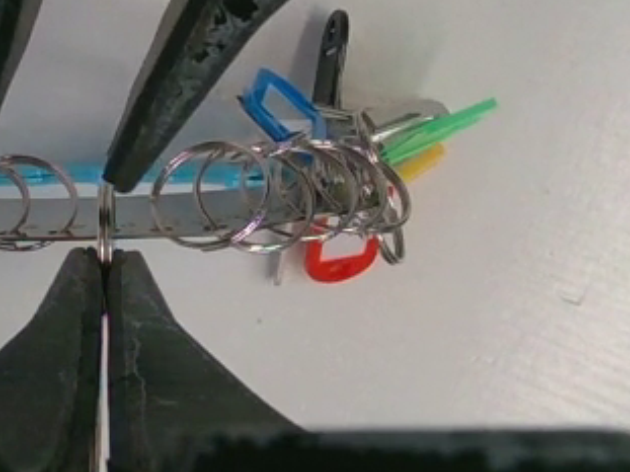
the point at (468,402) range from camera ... 28.9 centimeters.
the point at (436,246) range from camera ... 27.9 centimeters.
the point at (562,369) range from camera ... 28.6 centimeters.
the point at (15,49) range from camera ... 11.0 centimeters.
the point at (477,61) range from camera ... 26.6 centimeters.
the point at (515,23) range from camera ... 26.3 centimeters.
